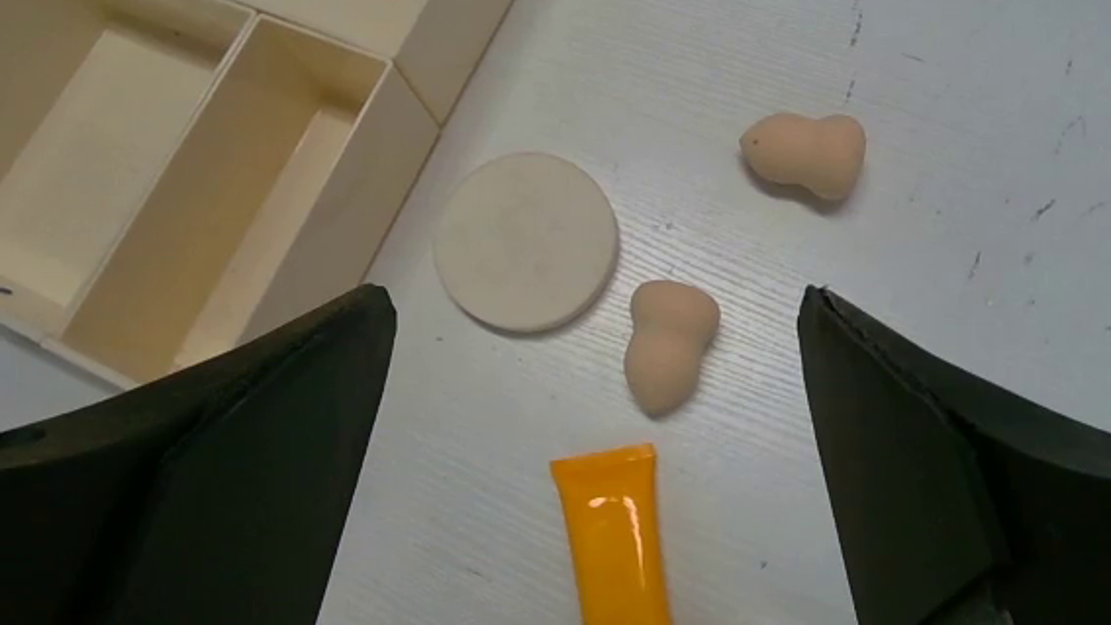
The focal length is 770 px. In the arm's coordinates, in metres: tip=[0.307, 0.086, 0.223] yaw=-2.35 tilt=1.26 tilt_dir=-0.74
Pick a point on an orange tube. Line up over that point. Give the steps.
Orange tube: at (608, 488)
Where the gripper would land: (658, 428)
Error right in the image: about -0.021 m
Error up in the image: about -0.025 m
Image right, in the arm's axes = (cos(yaw), sin(yaw)) = (cos(-2.35), sin(-2.35)) = (-0.703, -0.711)
Image up, in the arm's axes = (-sin(yaw), cos(yaw)) = (0.711, -0.703)
Move = error right * image right + error up * image up = -0.021 * (-0.703, -0.711) + (-0.025) * (0.711, -0.703) = (-0.003, 0.033) m
New position = tip + move = (0.307, 0.086) + (-0.003, 0.033) = (0.304, 0.119) m
Length of the move = sqrt((-0.003)^2 + 0.033^2) = 0.033 m
Lined up before the move (within 0.02 m)? 0.033 >= 0.02, so no
